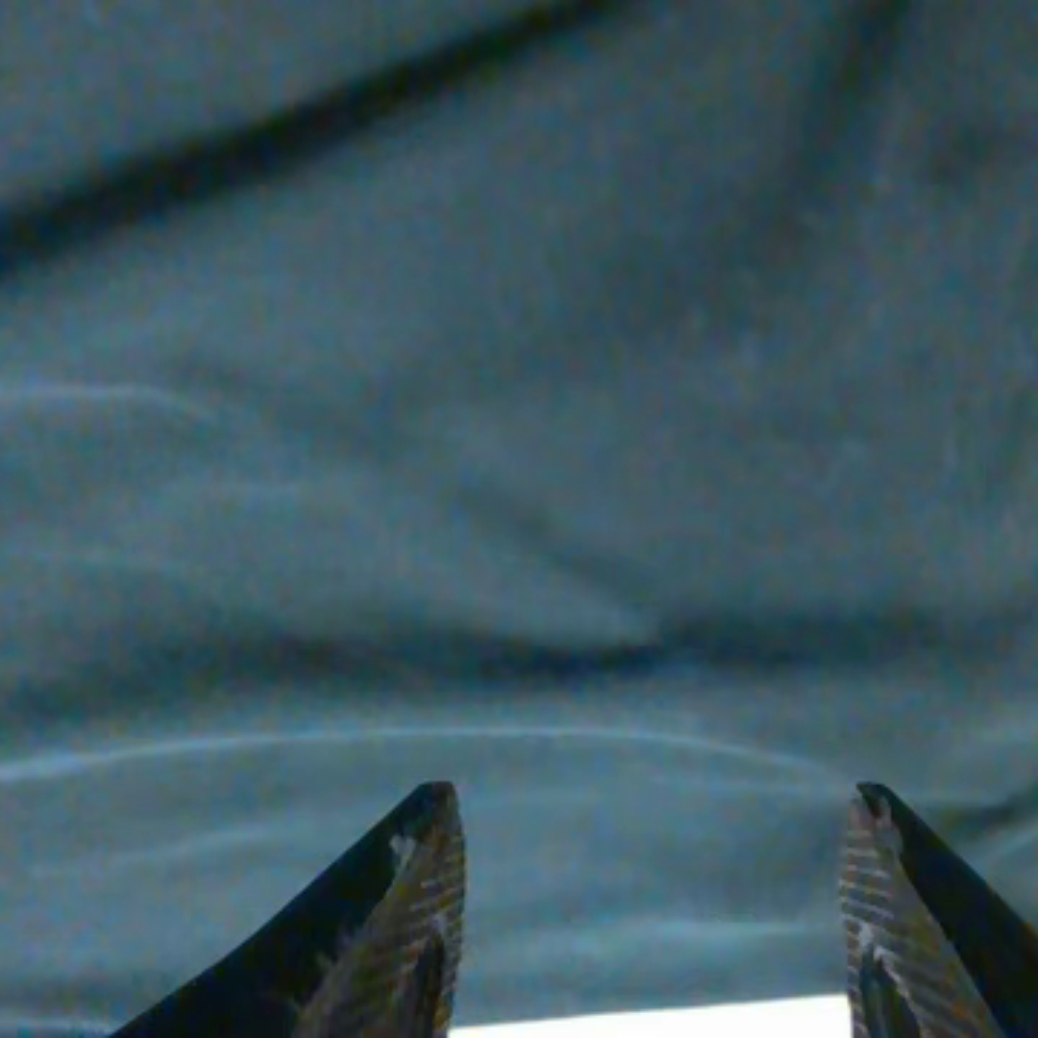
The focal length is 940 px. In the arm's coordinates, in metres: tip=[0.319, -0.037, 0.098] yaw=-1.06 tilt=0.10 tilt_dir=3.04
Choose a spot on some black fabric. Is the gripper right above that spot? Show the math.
Black fabric: pixel (563, 405)
Where the gripper would land: (687, 424)
Gap right in the picture: about -0.025 m
Gap up in the picture: about 0.004 m
Picture right, in the arm's axes = (cos(yaw), sin(yaw)) = (cos(-1.06), sin(-1.06)) = (0.489, -0.872)
Picture up, in the arm's axes = (-sin(yaw), cos(yaw)) = (0.872, 0.489)
Move = gap right * picture right + gap up * picture up = -0.025 * (0.489, -0.872) + 0.004 * (0.872, 0.489) = (-0.009, 0.024) m
Goal = tip + move = (0.319, -0.037) + (-0.009, 0.024) = (0.310, -0.013) m
Distance to move = sqrt((-0.009)^2 + 0.024^2) = 0.026 m
Lined up (within 0.02 m)? 0.026 >= 0.02, so no
